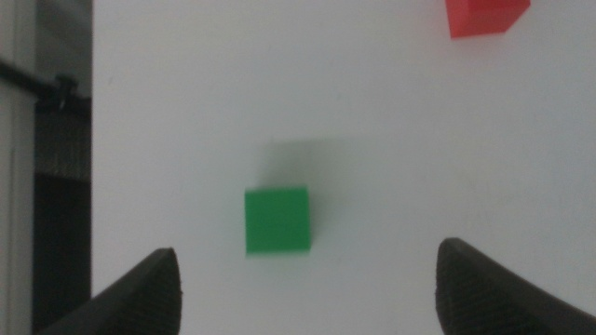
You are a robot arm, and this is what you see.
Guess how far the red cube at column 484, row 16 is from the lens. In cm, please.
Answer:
roughly 34.8cm
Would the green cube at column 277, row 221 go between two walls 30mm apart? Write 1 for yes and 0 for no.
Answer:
0
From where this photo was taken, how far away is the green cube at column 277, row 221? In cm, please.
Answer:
roughly 32.2cm
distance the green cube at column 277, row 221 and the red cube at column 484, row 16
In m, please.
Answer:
roughly 0.238m
